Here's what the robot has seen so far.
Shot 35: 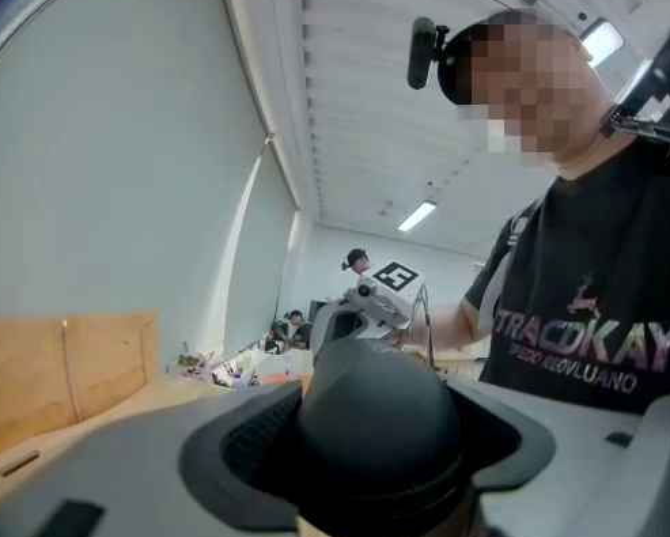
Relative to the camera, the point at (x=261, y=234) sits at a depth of 7.1 ft.
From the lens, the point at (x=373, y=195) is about 10.1 ft away.
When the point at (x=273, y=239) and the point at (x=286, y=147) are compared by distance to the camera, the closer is the point at (x=286, y=147).
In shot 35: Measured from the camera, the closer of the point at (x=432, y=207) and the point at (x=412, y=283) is the point at (x=412, y=283).
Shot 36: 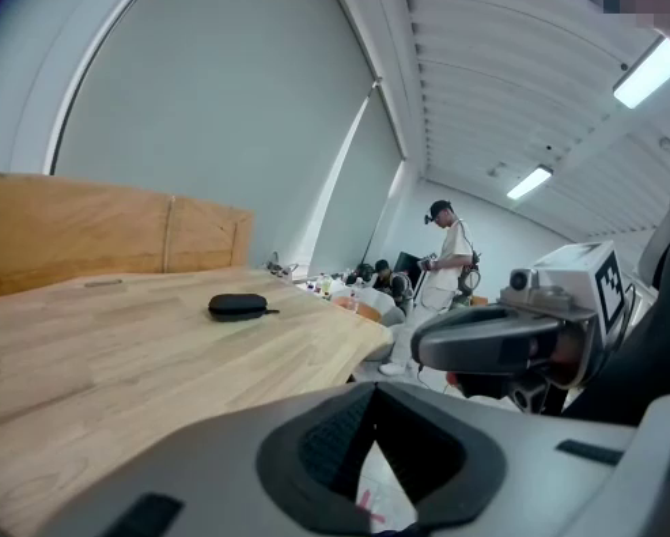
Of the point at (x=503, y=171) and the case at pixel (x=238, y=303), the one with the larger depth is the point at (x=503, y=171).
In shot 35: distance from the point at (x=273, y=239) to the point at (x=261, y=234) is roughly 1.4 ft
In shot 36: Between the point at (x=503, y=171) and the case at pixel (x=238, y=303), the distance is 11.8 ft.
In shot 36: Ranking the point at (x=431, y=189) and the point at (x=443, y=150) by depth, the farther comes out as the point at (x=431, y=189).
